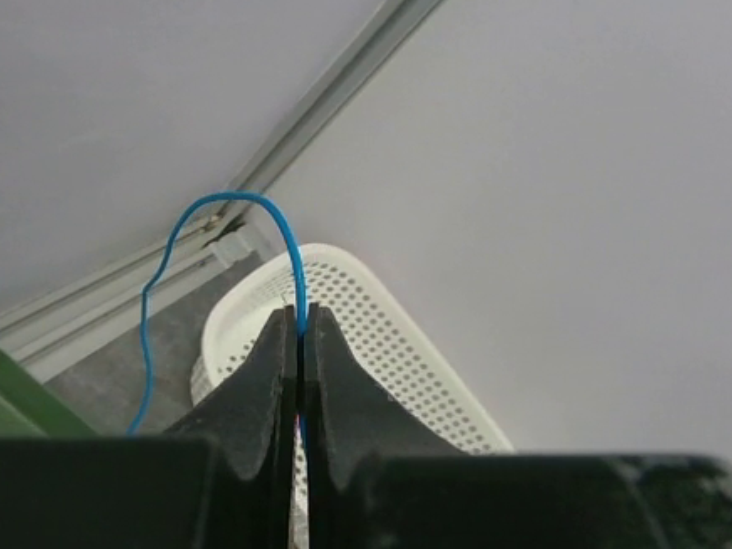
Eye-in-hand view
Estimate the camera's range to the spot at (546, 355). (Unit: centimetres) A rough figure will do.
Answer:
Approximately 64 cm
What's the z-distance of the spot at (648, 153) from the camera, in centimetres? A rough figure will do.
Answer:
Approximately 52 cm
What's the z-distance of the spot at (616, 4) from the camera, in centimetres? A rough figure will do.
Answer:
Approximately 49 cm
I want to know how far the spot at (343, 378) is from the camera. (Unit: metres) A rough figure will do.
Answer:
Approximately 0.10 m
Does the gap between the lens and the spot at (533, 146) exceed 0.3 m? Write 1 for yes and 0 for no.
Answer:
1
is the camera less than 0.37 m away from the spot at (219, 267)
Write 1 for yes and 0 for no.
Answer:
0
